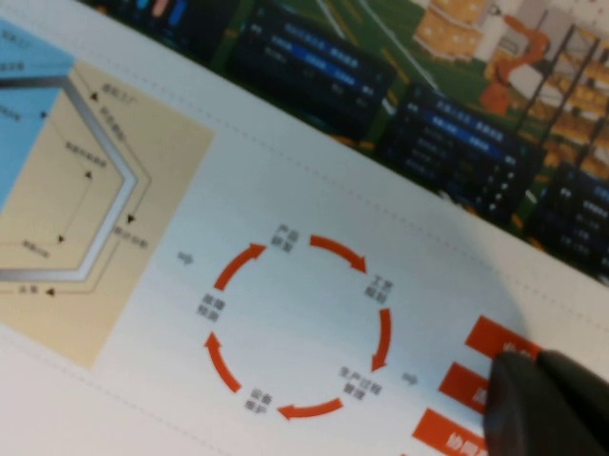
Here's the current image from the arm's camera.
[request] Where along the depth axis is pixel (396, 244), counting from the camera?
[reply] 13 cm
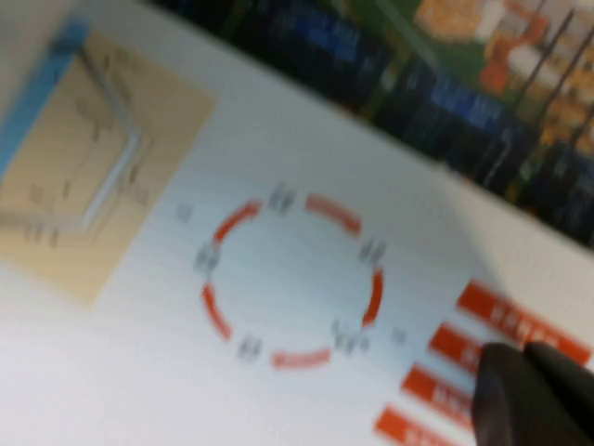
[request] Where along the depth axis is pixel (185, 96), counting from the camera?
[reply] 13 cm
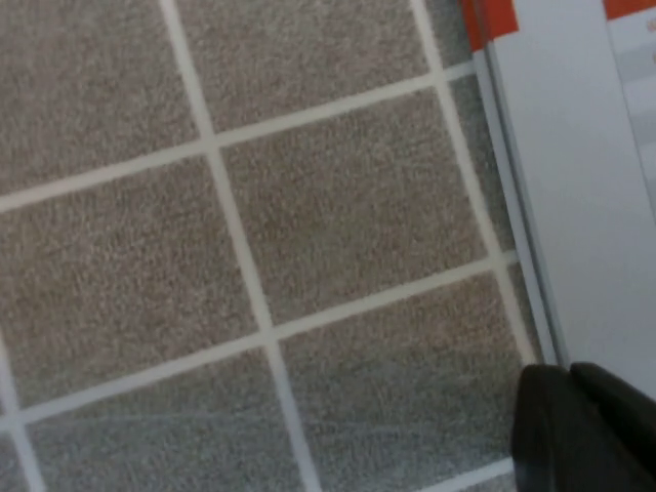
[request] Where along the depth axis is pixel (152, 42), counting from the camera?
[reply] 13 cm
